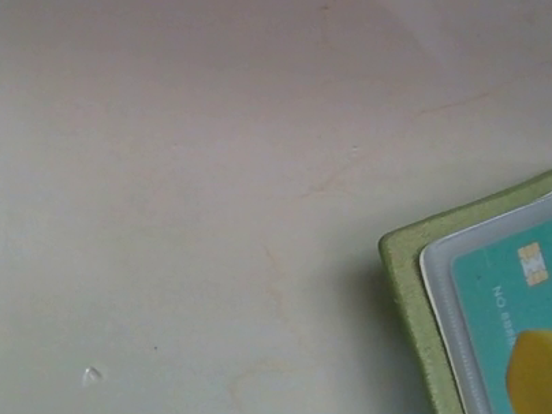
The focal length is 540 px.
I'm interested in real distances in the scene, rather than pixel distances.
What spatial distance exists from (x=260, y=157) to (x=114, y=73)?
5.0cm

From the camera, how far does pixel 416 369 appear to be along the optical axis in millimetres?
172

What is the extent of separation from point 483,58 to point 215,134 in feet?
0.305

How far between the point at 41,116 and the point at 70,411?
8.3 centimetres

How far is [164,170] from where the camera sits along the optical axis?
156 mm

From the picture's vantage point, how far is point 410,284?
15.6cm

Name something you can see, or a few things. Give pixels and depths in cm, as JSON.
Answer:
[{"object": "table", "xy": [133, 107], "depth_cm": 15.4}]

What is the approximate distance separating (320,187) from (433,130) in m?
0.042

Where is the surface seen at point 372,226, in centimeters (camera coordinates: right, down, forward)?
(2.9, 0.6, 17.0)

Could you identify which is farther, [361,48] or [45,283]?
[361,48]

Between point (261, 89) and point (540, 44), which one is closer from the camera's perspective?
point (261, 89)

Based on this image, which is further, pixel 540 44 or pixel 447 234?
pixel 540 44

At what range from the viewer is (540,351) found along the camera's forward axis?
0.090m

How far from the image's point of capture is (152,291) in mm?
155

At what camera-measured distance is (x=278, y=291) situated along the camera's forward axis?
16.3 cm

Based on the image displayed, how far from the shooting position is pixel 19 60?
0.482ft

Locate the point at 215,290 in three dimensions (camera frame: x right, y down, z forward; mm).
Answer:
(-18, 24, 159)

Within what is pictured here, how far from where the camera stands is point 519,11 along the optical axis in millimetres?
183
